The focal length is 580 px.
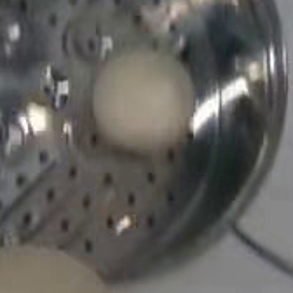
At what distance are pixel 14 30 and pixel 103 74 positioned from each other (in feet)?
0.245

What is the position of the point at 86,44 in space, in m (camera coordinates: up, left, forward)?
(0.077, 0.048, 0.455)

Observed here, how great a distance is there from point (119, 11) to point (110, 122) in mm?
99

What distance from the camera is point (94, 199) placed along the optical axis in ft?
1.413

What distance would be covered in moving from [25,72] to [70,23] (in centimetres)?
5.5

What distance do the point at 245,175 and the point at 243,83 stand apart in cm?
7.6

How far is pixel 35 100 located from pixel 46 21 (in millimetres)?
63

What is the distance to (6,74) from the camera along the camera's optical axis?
1.393 ft

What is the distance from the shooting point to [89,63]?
0.451 meters

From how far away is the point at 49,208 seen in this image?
0.413 meters

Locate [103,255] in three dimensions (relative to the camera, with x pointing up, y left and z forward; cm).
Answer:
(-8.0, 3.1, 42.2)

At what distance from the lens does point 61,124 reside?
0.432 metres

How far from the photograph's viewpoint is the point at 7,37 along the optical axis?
0.432 metres

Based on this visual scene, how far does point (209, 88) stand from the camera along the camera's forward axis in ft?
1.529

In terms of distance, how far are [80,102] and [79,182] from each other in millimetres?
61

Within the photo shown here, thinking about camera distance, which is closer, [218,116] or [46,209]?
[46,209]

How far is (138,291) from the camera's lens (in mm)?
585

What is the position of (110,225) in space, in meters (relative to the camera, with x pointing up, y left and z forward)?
(-0.059, 0.027, 0.431)

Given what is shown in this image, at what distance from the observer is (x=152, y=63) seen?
433mm
